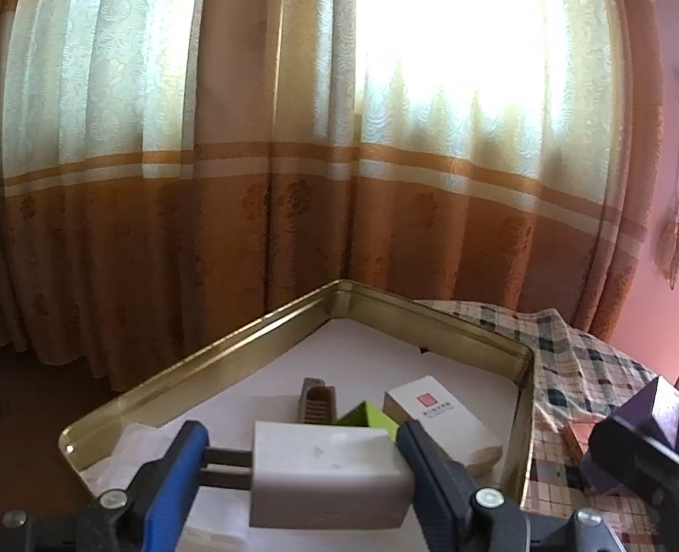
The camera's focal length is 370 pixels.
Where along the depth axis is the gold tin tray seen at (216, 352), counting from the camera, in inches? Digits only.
8.6

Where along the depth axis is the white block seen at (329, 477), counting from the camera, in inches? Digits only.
3.3

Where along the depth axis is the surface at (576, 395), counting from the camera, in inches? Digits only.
11.9

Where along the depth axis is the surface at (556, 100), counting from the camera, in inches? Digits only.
24.2

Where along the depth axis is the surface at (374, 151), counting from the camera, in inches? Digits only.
25.5

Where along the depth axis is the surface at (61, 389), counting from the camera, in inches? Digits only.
37.1

